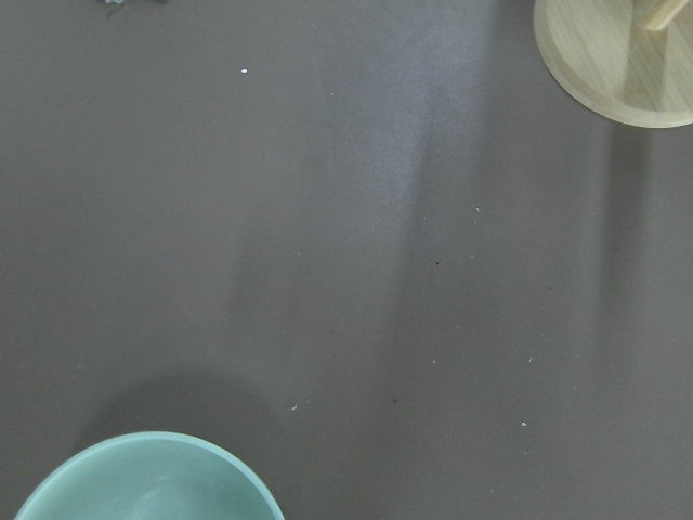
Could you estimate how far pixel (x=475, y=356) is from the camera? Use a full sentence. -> Pixel (x=475, y=356) lies at roughly 297 millimeters from the camera.
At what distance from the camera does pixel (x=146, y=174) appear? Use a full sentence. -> The camera is separated from pixel (x=146, y=174) by 321 millimeters.
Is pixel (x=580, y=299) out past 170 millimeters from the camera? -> Yes.
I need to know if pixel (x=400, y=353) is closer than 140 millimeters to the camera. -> No.
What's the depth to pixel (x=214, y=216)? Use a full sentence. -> The distance from the camera to pixel (x=214, y=216) is 315 millimeters.
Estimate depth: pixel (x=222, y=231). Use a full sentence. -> The estimated depth of pixel (x=222, y=231) from the camera is 313 millimeters.
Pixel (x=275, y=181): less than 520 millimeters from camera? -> Yes.
